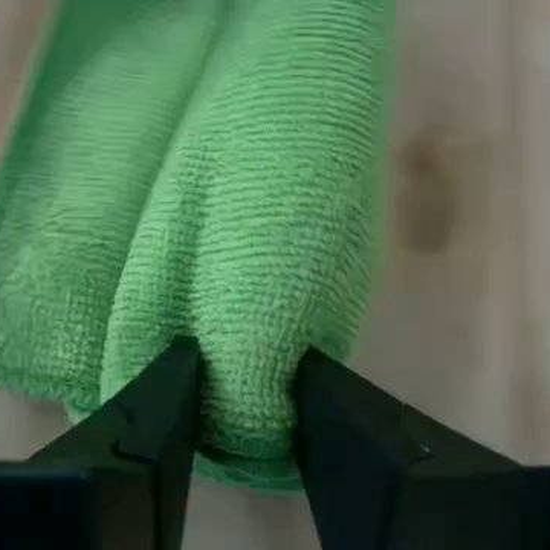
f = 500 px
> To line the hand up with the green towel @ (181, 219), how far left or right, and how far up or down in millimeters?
Correction is 15 millimetres to the left and 33 millimetres up.
